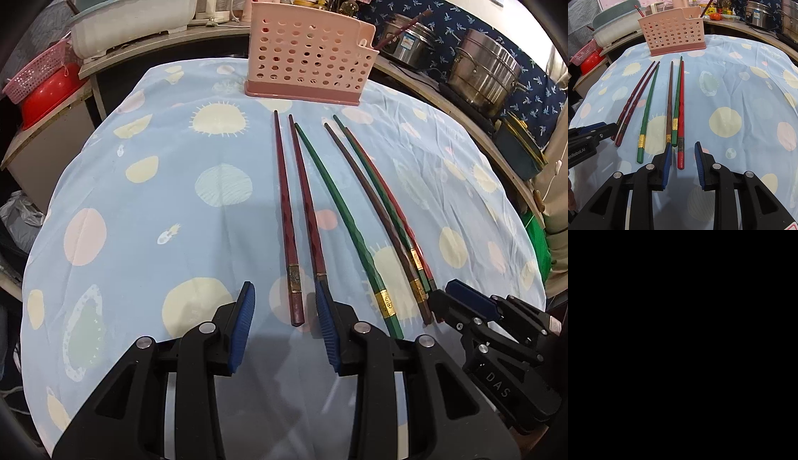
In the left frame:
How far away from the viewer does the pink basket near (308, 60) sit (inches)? About 9.0 in.
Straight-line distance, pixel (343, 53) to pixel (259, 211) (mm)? Roughly 256 mm in a straight line.
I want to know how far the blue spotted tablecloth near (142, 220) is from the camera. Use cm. That's 14.2 cm.
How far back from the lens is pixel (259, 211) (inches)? Depth: 6.5 in.
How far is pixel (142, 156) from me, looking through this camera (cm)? 17.2 cm or so.
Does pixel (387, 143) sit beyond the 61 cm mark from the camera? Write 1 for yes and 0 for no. 0
